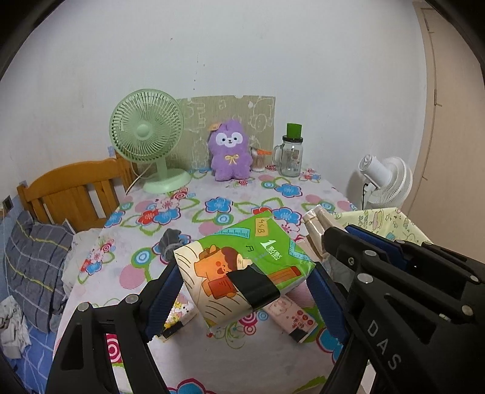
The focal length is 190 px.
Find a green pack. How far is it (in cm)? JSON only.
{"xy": [236, 270], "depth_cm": 10.1}
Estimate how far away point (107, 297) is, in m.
0.236
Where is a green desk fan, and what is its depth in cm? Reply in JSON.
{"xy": [147, 121], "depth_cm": 38.9}
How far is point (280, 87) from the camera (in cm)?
59.0
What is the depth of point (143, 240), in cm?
36.7
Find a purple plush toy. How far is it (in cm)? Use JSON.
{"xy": [228, 144], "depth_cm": 58.8}
